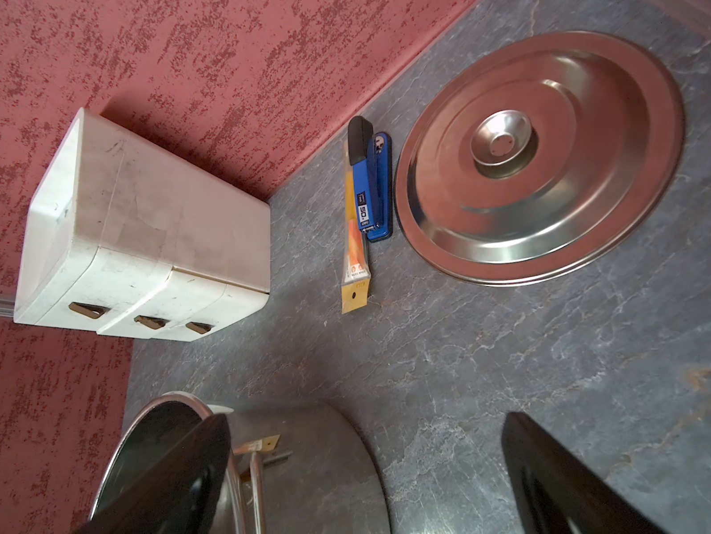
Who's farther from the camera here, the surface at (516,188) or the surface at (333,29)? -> The surface at (333,29).
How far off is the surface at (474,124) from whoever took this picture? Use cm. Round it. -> 33 cm.
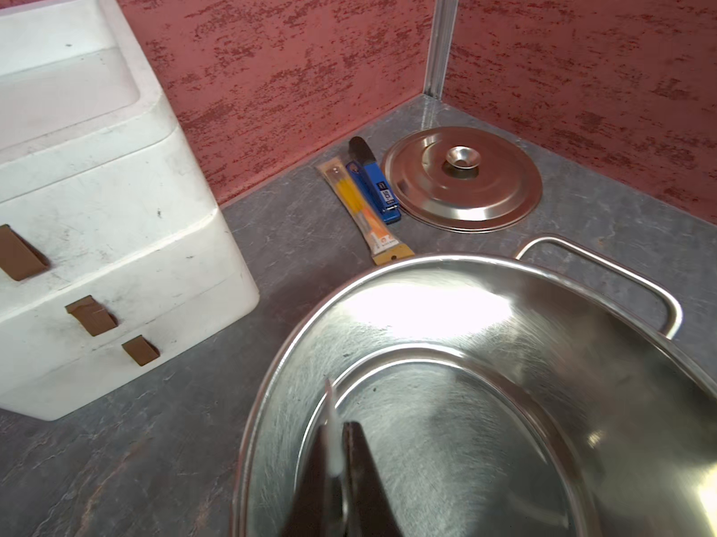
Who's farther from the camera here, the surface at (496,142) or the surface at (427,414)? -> The surface at (496,142).
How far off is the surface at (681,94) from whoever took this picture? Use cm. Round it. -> 48 cm.
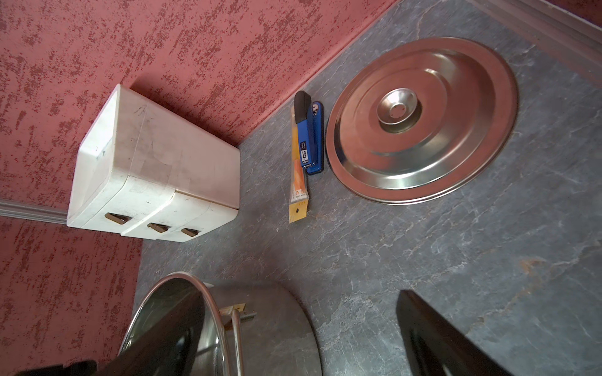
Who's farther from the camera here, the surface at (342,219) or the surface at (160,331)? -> The surface at (342,219).
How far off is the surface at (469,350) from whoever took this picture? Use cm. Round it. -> 6 cm.
